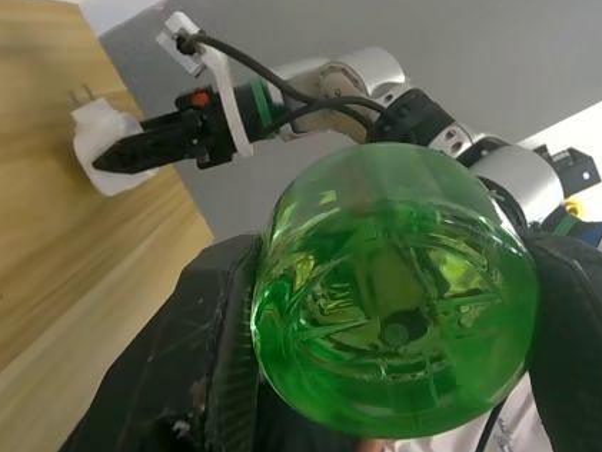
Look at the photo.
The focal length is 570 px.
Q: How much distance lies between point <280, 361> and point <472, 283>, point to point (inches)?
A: about 1.2 inches
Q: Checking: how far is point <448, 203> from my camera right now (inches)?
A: about 3.1 inches
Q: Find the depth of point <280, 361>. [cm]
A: about 8.7 centimetres
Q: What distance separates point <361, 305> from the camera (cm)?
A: about 8.4 centimetres
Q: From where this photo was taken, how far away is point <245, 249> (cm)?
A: about 8.9 centimetres
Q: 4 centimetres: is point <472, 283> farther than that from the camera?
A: yes
